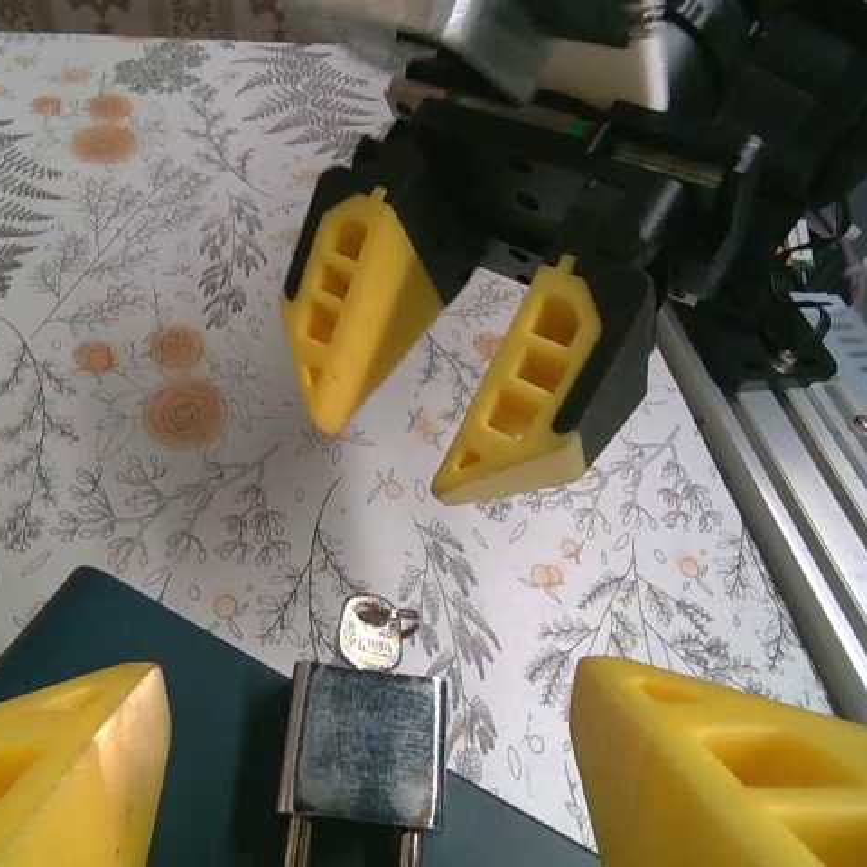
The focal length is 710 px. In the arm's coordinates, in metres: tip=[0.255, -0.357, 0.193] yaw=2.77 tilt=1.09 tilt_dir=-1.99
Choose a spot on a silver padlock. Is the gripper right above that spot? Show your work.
Silver padlock: at (363, 759)
Spot straight below the gripper: (352, 753)
Offset right in the image ≈ 0.002 m
Offset up in the image ≈ -0.002 m
Image right, in the arm's axes = (cos(yaw), sin(yaw)) = (cos(2.77), sin(2.77)) = (-0.932, 0.363)
Image up, in the arm's axes = (-sin(yaw), cos(yaw)) = (-0.363, -0.932)
Move = offset right · image right + offset up · image up = 0.002 · (-0.932, 0.363) + (-0.002) · (-0.363, -0.932) = (-0.001, 0.003) m
Target = tip + move = (0.255, -0.357) + (-0.001, 0.003) = (0.254, -0.354) m
Distance to move = √((-0.001)² + 0.003²) = 0.003 m
Lined up (within 0.02 m)? 0.003 < 0.02, so yes
